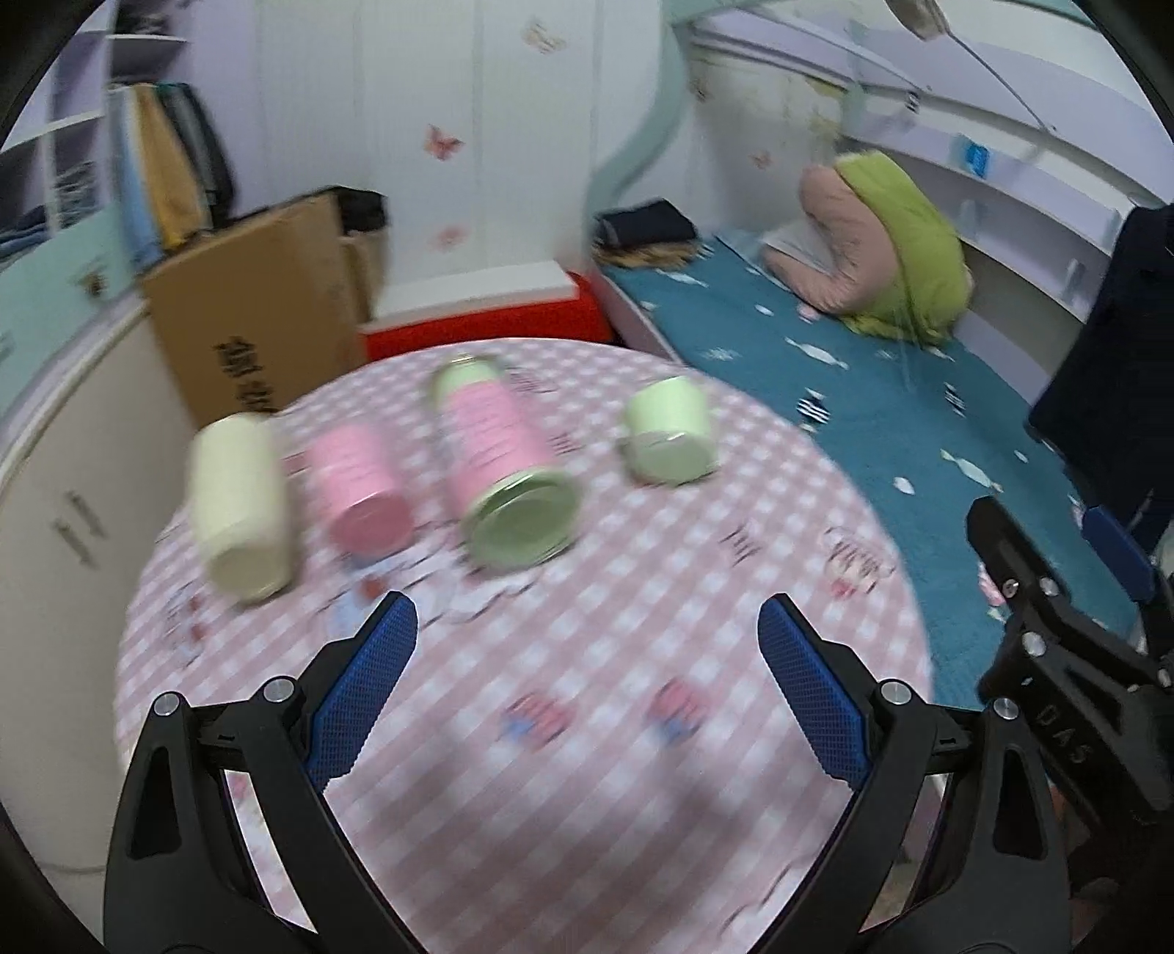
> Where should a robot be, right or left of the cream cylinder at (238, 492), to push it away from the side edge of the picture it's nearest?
Left.
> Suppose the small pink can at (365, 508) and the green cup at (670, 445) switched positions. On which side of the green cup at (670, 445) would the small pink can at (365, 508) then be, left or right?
Right.
